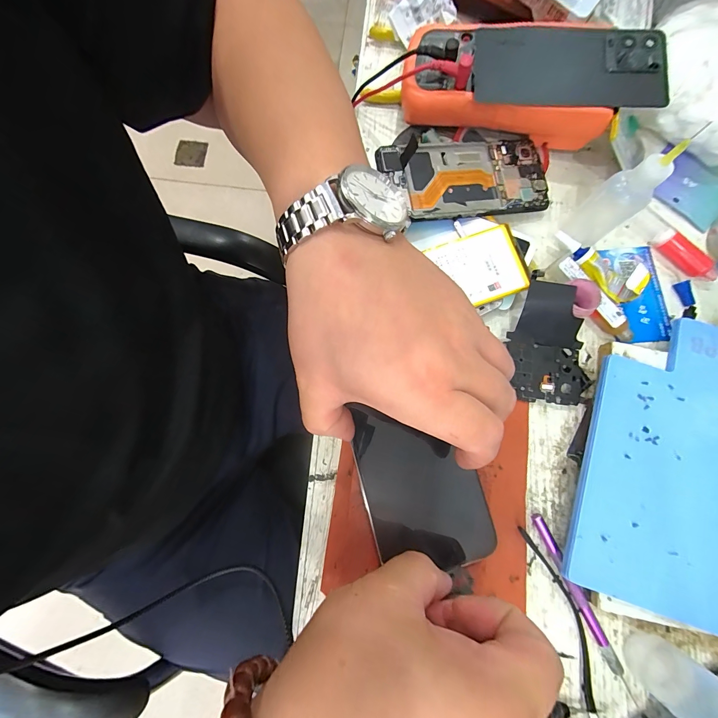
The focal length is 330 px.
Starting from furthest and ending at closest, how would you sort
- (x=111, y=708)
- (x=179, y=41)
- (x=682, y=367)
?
(x=111, y=708) → (x=682, y=367) → (x=179, y=41)

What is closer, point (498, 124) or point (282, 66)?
point (282, 66)

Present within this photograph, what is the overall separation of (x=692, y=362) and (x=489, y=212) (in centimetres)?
20.1

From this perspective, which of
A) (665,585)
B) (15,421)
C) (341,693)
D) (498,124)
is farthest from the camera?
(498,124)

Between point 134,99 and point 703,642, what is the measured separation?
0.539 m

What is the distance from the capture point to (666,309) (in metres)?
0.294

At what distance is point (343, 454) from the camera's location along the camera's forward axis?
0.262 m

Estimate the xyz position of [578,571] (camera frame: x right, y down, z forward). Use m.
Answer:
(0.153, 0.148, 0.228)

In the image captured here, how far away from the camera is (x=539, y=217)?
306mm

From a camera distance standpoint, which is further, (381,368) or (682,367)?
(682,367)

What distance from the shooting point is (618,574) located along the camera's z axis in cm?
22.6

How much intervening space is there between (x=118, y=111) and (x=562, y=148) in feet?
1.189

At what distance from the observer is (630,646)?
23.8 centimetres

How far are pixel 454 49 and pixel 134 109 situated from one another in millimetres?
250

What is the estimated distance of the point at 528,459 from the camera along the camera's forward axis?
0.874 ft

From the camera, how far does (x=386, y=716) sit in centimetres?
11.5

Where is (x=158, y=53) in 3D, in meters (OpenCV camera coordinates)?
(-0.116, -0.178, 0.190)

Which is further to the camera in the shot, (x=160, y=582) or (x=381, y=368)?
(x=160, y=582)

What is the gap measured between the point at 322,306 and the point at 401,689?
0.497 ft

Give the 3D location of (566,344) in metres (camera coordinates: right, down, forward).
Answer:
(0.172, -0.012, 0.271)

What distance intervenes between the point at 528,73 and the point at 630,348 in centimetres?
26.9

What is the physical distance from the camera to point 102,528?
25.3 centimetres

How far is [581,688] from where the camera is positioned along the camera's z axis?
0.233m
